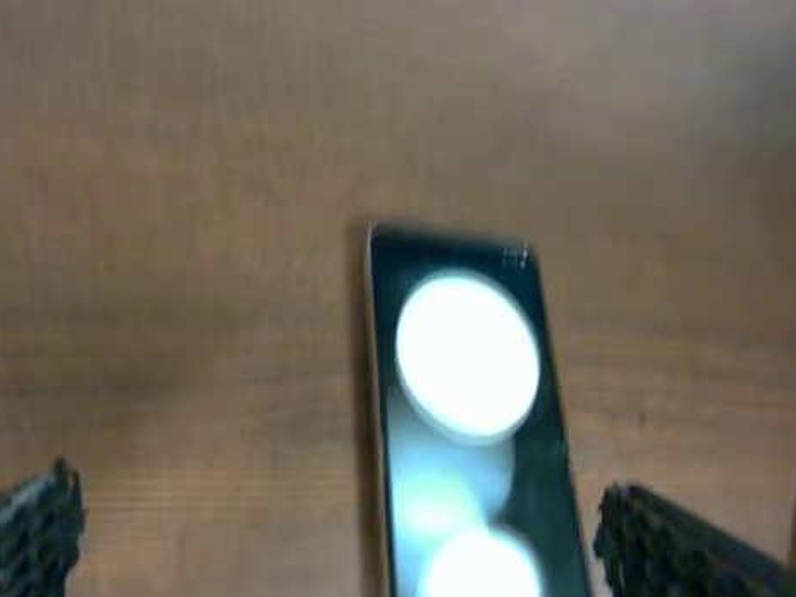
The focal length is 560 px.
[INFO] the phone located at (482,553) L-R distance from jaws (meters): right: 0.041
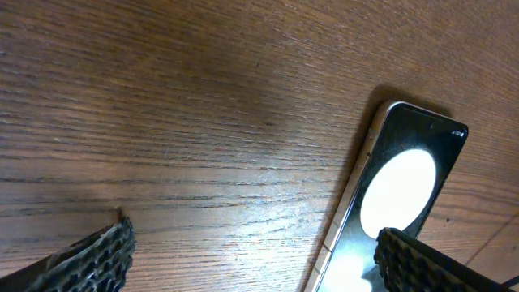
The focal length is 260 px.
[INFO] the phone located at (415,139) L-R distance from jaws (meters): right: 0.080
